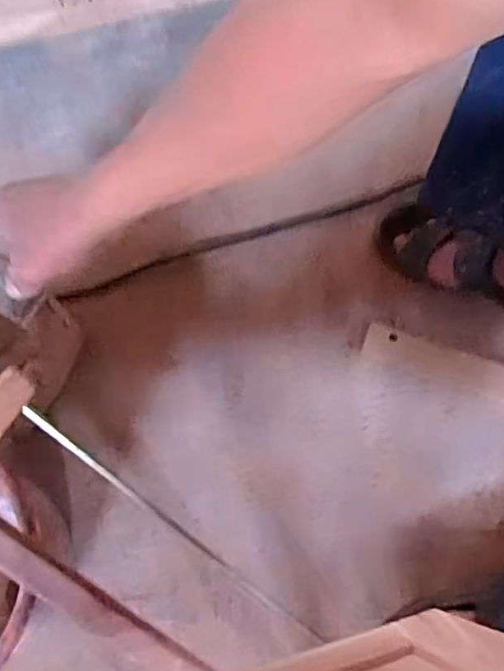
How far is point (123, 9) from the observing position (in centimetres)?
83.1

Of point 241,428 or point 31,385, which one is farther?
point 241,428

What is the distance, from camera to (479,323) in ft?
2.332

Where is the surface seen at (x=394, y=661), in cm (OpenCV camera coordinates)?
(10.1, 23.2, 40.9)

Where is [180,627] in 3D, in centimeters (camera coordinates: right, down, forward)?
(-7.4, 30.6, 61.9)

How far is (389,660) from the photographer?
0.411 metres

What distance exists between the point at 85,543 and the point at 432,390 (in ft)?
1.409

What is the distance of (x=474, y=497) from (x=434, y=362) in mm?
163

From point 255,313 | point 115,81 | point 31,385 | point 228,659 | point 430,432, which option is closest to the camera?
point 31,385

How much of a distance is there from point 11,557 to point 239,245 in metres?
0.456

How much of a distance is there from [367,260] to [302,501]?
1.018 feet

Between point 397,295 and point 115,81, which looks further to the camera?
point 115,81

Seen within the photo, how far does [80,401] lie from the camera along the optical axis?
676 millimetres

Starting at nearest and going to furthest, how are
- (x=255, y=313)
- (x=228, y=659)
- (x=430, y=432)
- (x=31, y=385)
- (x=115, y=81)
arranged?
(x=31, y=385) → (x=228, y=659) → (x=430, y=432) → (x=255, y=313) → (x=115, y=81)

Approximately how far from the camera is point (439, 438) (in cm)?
67.0

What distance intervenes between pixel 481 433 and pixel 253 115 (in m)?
0.482

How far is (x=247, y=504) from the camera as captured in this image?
662 mm

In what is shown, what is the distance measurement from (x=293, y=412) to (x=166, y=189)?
368 millimetres

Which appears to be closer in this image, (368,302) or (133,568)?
(133,568)

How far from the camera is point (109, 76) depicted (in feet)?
2.926

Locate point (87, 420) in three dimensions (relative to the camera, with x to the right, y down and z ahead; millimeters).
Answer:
(-181, 95, 670)

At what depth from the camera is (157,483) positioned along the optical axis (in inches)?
26.05

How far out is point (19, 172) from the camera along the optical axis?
899 millimetres
